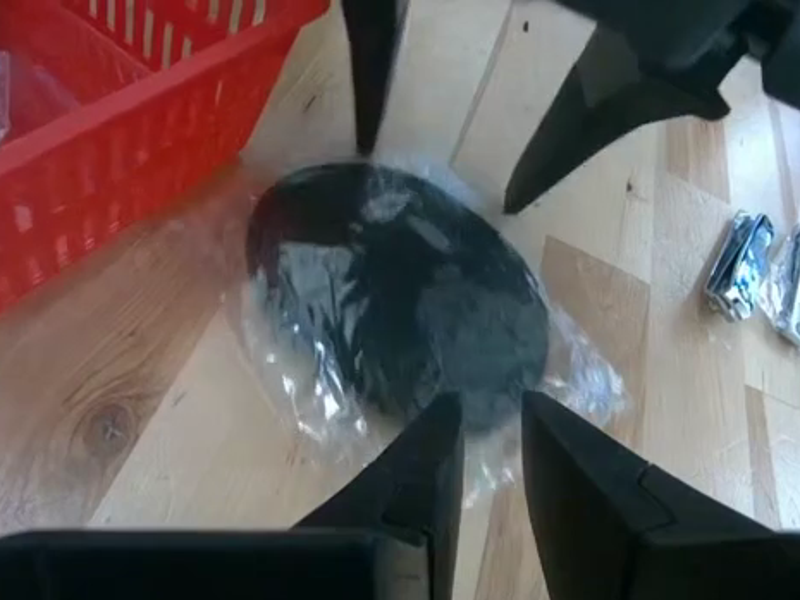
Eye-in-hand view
(1) What planar move lines the claw up with the black disc, no forward motion in centimeters?
Solution: Approximately 2.4 centimetres left and 0.7 centimetres up.
(2) What planar move lines the claw up with the red basket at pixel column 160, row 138, no forward motion in centimeters?
Solution: Approximately 7.4 centimetres left and 5.0 centimetres up.
(3) Moving forward 3 centimetres along where it's aimed, does the hand stay short of the black disc? (Y/N)
Solution: Y
(4) Along the approach vector, what's the offset from the TCP to the red basket in centimeters?
Solution: Around 3.2 centimetres forward.
